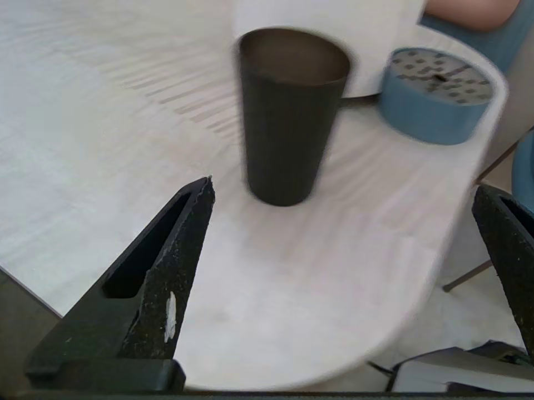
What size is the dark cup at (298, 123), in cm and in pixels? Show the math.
Physical size ≈ 12.6 cm
Endpoints: (291, 29), (305, 198)
Size in the image = √((305 − 291)² + (198 − 29)²) = 170 px
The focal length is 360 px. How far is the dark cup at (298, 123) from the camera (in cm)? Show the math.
Depth = focal length × physical size / size in the image = 360 × 12.6 / 170 = 26.7 cm
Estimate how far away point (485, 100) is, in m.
0.370
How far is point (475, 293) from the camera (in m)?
1.192
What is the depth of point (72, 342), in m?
0.066
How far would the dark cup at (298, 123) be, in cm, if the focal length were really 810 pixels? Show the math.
Depth = focal length × physical size / size in the image = 810 × 12.6 / 170 = 60.0 cm
